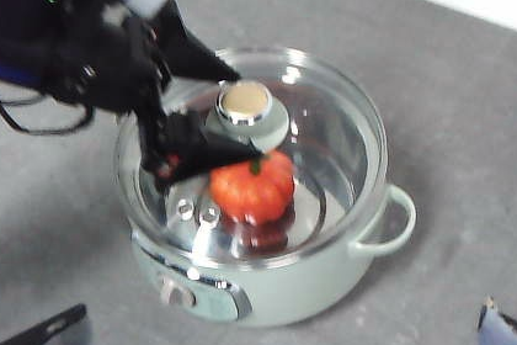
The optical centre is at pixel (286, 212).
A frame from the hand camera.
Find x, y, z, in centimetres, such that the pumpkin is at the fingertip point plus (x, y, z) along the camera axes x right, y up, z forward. (-3.0, 4.7, 37.4)
